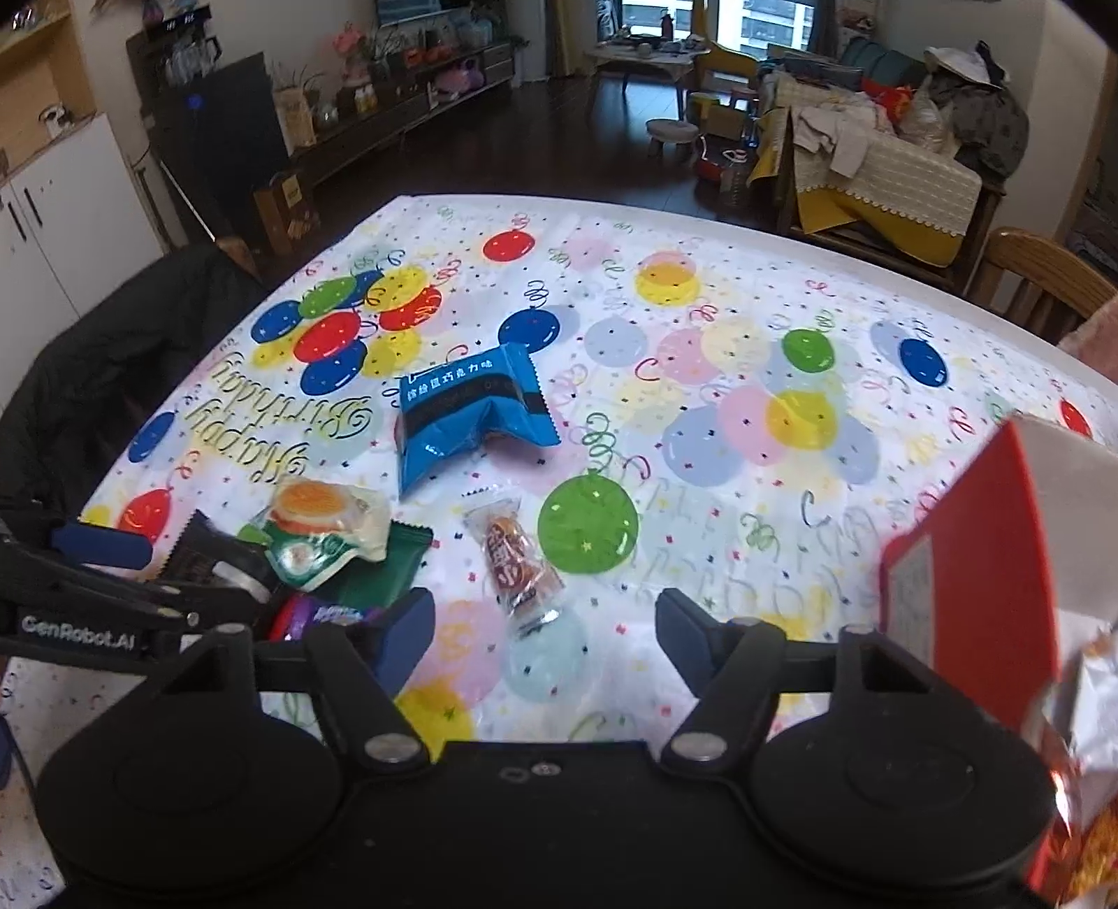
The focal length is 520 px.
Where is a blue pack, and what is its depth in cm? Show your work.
Location: (469, 413)
Edges: (399, 436), (539, 390)
Span in the image = sqrt((539 - 399)**2 + (436 - 390)**2) = 147 px
Physical span ~ 6.9 cm
Distance from the camera = focal length * physical span / span in the image = 520 * 6.9 / 147 = 24.4 cm
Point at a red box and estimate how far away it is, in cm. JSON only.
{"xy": [979, 574], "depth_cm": 12.5}
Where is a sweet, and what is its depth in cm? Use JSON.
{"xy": [518, 560], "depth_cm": 21.0}
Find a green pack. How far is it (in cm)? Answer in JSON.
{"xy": [322, 532], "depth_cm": 18.6}
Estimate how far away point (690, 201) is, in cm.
194.2
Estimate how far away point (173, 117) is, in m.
1.199
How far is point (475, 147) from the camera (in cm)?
243.1
